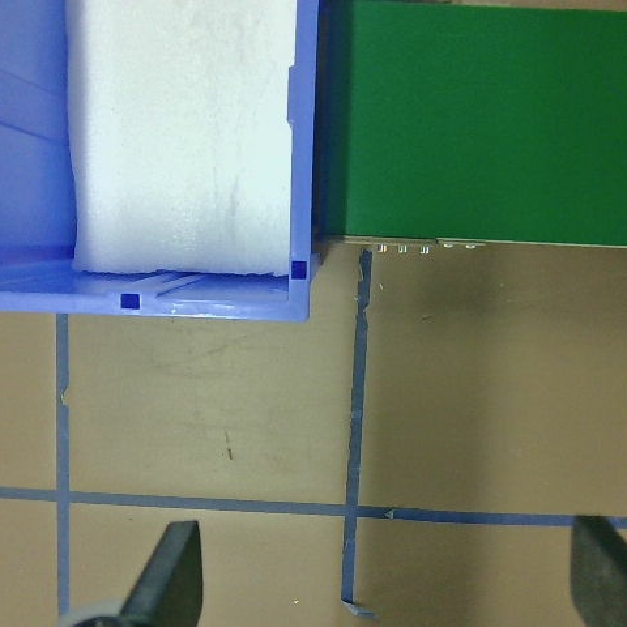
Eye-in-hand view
From the wrist camera view, how far is the white foam from the fingertips? I need it in cm. Format: JSON
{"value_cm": 35.0}
